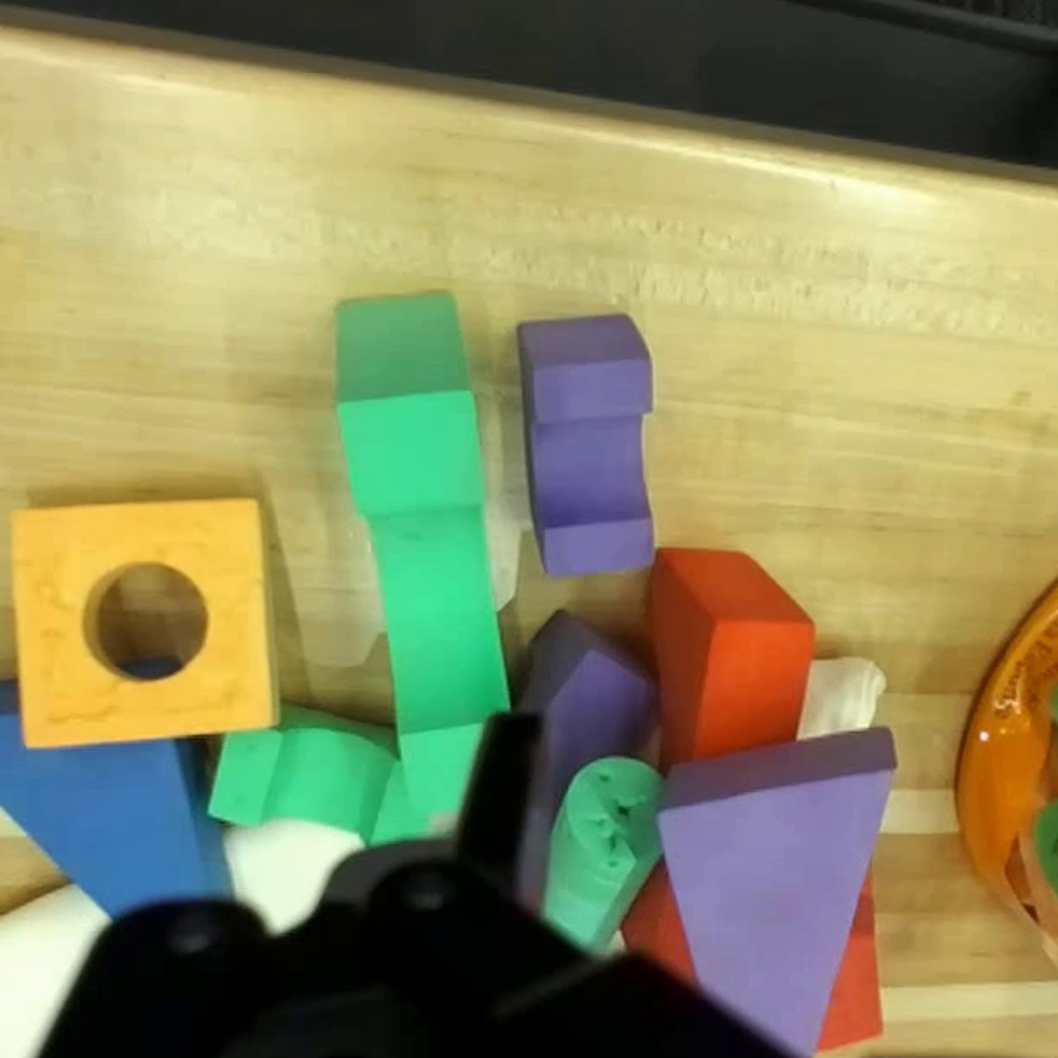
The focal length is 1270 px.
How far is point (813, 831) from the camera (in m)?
0.39
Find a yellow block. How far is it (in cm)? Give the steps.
Pixel: (75, 544)
Opposite edges: (19, 629), (266, 614)
Size in the image = √((266 - 19)² + (629 - 614)²) = 247 px
True size ≈ 7.4 cm
Depth = focal length · true size / size in the image = 1270 · 7.4 / 247 = 38.0 cm
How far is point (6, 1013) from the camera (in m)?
0.49
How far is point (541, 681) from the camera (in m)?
0.46
